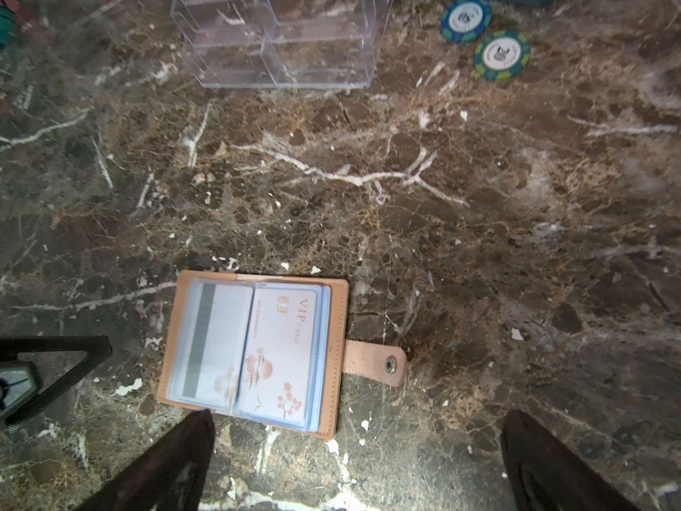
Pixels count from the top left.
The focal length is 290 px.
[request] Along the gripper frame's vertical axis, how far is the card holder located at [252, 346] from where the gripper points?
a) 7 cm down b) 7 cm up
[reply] a)
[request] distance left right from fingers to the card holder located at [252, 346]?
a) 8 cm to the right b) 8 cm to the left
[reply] b)
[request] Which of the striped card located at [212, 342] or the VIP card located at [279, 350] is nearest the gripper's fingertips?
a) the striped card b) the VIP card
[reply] b)
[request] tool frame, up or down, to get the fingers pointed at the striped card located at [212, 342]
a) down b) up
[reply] a)
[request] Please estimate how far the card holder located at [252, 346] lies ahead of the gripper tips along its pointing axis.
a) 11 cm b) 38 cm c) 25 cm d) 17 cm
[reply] a)
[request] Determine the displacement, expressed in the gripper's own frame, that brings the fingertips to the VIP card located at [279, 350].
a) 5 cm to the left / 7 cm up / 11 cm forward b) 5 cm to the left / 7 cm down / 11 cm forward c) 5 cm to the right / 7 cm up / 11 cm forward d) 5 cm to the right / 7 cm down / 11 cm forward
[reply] b)
